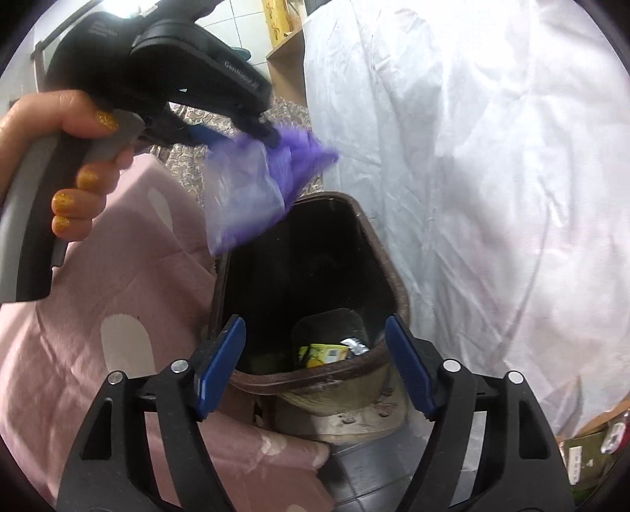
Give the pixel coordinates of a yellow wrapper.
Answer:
(325, 353)

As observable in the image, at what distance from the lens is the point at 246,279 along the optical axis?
380 mm

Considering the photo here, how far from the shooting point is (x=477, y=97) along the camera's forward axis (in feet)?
0.414

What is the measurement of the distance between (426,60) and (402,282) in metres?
0.228

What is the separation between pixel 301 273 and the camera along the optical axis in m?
0.483

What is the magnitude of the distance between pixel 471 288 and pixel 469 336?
0.056 meters

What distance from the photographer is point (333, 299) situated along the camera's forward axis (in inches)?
21.00

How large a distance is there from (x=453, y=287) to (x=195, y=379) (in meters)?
0.240

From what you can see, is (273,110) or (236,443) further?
(273,110)

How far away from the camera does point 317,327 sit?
1.639 ft

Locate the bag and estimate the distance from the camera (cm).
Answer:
(256, 193), 17.4 cm

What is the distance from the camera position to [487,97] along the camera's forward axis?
0.387 ft

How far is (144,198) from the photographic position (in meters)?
0.181

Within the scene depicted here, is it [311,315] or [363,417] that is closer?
[363,417]

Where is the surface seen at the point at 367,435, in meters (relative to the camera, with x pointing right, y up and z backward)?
(0.101, -0.349, -0.361)

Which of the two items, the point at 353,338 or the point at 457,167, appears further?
the point at 353,338

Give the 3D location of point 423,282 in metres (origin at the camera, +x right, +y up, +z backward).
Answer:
(0.139, -0.037, -0.288)

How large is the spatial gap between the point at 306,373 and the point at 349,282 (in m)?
0.323

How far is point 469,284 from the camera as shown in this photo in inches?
7.56
